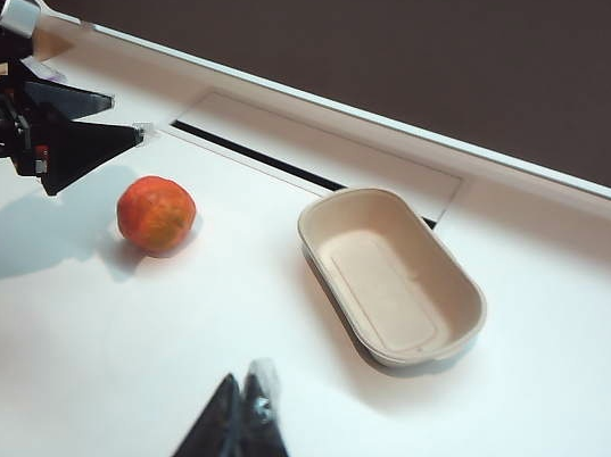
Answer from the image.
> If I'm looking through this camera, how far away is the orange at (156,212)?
That's 49.1 cm.
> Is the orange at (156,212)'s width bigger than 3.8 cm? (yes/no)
yes
